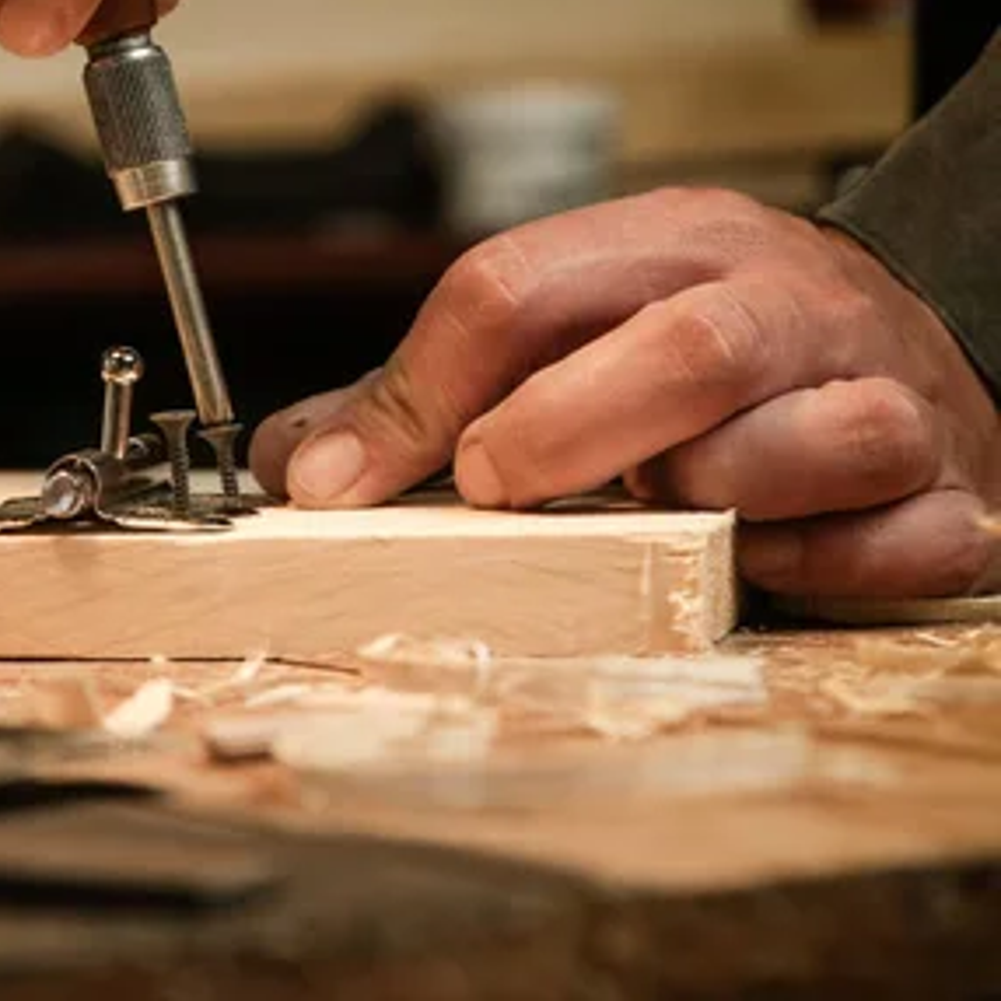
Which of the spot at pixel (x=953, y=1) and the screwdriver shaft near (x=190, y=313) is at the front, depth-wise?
The screwdriver shaft near (x=190, y=313).
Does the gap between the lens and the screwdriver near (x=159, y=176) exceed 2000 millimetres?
No.
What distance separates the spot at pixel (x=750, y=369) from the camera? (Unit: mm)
About 858 millimetres.
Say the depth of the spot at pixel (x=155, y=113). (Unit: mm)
About 901 millimetres.
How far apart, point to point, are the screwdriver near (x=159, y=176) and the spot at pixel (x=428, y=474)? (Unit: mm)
About 71 millimetres.
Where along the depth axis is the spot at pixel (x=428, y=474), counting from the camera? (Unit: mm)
About 892 millimetres.
